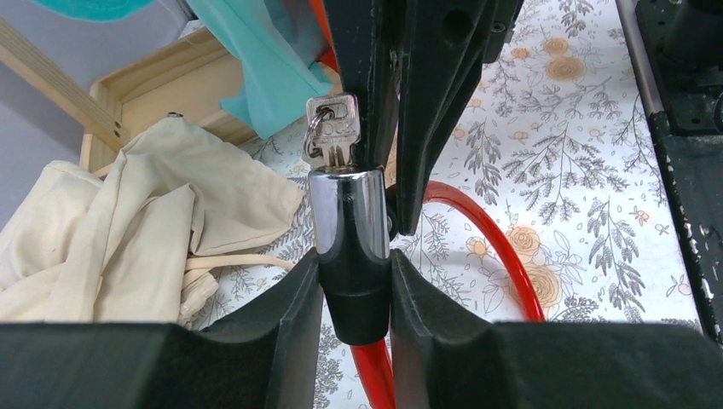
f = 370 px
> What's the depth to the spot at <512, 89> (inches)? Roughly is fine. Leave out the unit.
16
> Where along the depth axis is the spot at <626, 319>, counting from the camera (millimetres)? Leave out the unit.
269
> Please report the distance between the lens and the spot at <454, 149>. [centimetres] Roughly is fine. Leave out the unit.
39
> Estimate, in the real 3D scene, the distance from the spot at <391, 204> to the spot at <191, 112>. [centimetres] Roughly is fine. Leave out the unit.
50
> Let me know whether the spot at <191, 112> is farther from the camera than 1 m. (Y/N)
N
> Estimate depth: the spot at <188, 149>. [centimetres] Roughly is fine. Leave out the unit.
43
